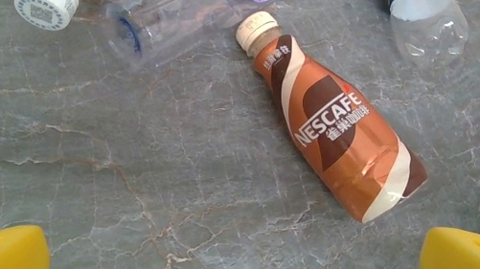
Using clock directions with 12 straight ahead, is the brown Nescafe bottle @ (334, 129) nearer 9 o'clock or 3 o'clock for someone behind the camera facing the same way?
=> 3 o'clock
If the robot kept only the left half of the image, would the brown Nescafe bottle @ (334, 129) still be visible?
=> no
